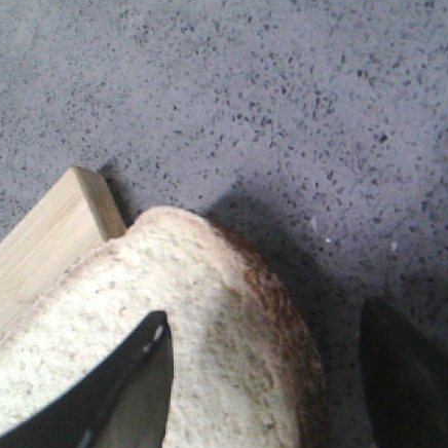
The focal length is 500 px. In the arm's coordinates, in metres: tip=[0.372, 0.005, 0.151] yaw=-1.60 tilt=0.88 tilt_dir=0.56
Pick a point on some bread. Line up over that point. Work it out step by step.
Bread: at (246, 403)
Spot straight below the gripper: (306, 345)
Error right in the picture ≈ -0.017 m
Error up in the picture ≈ -0.013 m
Picture right, in the arm's axes = (cos(yaw), sin(yaw)) = (cos(-1.60), sin(-1.60)) = (-0.029, -1.000)
Picture up, in the arm's axes = (-sin(yaw), cos(yaw)) = (1.000, -0.029)
Move = error right × picture right + error up × picture up = -0.017 × (-0.029, -1.000) + (-0.013) × (1.000, -0.029) = (-0.013, 0.017) m
New position = tip + move = (0.372, 0.005) + (-0.013, 0.017) = (0.359, 0.022) m
Length of the move = √((-0.013)² + 0.017²) = 0.021 m
Lined up before the move (within 0.02 m)? 0.021 ≥ 0.02, so no
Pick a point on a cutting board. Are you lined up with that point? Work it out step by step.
Cutting board: at (74, 218)
Spot straight below the gripper: (306, 345)
Error right in the picture ≈ -0.111 m
Error up in the picture ≈ 0.058 m
Picture right, in the arm's axes = (cos(yaw), sin(yaw)) = (cos(-1.60), sin(-1.60)) = (-0.029, -1.000)
Picture up, in the arm's axes = (-sin(yaw), cos(yaw)) = (1.000, -0.029)
Move = error right × picture right + error up × picture up = -0.111 × (-0.029, -1.000) + 0.058 × (1.000, -0.029) = (0.061, 0.109) m
New position = tip + move = (0.372, 0.005) + (0.061, 0.109) = (0.433, 0.114) m
Length of the move = √(0.061² + 0.109²) = 0.125 m
Lined up (within 0.02 m)? 0.125 ≥ 0.02, so no
